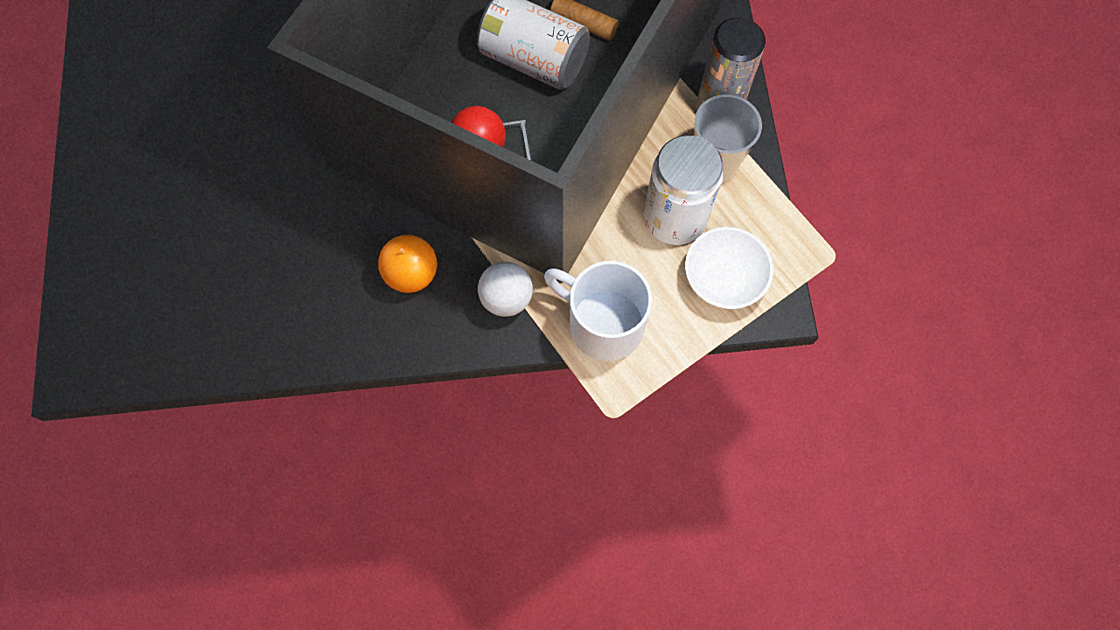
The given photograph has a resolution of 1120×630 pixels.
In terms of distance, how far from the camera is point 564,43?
97.3 centimetres

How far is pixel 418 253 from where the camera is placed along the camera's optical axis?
92.1 centimetres

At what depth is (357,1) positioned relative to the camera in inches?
34.80

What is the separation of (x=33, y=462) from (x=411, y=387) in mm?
680

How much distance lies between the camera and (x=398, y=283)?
0.923m

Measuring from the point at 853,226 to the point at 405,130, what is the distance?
3.835ft

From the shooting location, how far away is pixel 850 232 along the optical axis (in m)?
1.737

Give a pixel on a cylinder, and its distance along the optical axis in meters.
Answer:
(586, 17), 1.041 meters

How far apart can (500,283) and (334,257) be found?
0.661ft

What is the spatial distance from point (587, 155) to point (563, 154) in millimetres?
233

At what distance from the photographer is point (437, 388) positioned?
64.50 inches

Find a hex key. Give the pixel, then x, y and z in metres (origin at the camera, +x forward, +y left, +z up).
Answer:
(523, 135), at (1.012, 0.041, 0.203)

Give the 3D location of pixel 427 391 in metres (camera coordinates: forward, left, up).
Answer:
(1.637, 0.242, -0.140)

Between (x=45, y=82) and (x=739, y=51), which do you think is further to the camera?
(x=45, y=82)

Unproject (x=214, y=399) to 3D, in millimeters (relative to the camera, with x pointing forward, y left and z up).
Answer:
(933, 359, -88)

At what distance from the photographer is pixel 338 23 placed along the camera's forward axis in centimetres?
87.0

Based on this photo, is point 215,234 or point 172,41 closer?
point 215,234

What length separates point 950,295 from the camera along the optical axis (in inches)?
66.68

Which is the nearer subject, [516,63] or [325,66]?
[325,66]
